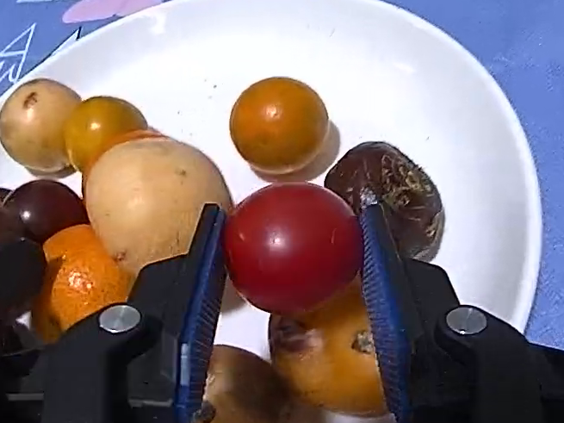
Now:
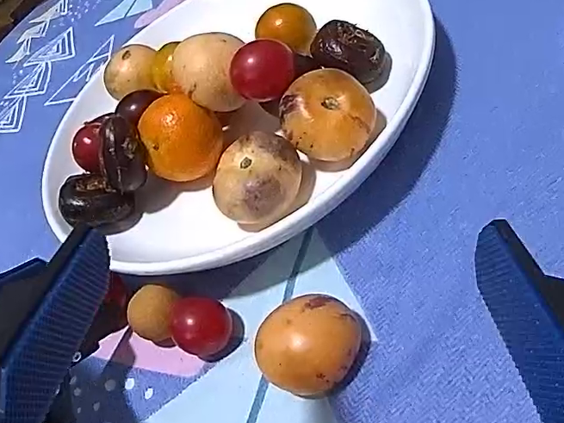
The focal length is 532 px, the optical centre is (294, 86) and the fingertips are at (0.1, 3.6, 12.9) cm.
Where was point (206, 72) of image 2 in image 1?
[145, 235]
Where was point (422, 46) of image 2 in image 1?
[524, 250]
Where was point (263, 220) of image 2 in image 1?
out of view
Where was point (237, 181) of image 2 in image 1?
out of view
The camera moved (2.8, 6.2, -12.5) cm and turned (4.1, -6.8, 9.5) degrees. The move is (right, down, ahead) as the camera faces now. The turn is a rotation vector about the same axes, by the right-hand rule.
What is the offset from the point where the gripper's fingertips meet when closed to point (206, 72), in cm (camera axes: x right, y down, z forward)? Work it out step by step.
Match in image 1: (145, 235)
Lens distortion: large, but it mostly cancels out here
With the camera's turn undone = (145, 235) rotated by (-4.1, 6.8, -9.5) degrees = (238, 290)
Disparity in y = 290 - 72 = 218 px
Pixels from centre = 290 - 86 = 204 px
Depth = (focal length * move down - pixels from centre * move ahead) / disparity = (532 * 6.2 - 204 * (-12.5)) / 218 = (3298.4 - (-2550)) / 218 = 5848.4 / 218 = 26.8 cm
Right of the camera = (x - centre x) * depth / focal length = (206 - 294) * 26.8 / 532 = -4.4 cm
Down from the camera = (y - centre y) * depth / focal length = (72 - 86) * 26.8 / 532 = -0.7 cm
From the fingertips = (right, down, depth) - fingertips = (-4.4, -0.7, 26.8) - (0.1, 3.6, 12.9) = (-4.5, -4.3, 13.9) cm
Would closing now pinch that exact spot? no
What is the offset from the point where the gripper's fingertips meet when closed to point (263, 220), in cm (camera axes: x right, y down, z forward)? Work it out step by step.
Match in image 1: out of view, so can't triangulate
Depth: about 23.3 cm
Right of the camera = (x - centre x) * depth / focal length = (263 - 294) * 23.3 / 532 = -1.4 cm
Down from the camera = (y - centre y) * depth / focal length = (220 - 86) * 23.3 / 532 = 5.9 cm
From the fingertips = (right, down, depth) - fingertips = (-1.4, 5.9, 23.3) - (0.1, 3.6, 12.9) = (-1.5, 2.3, 10.4) cm
Would closing now pinch that exact spot? no
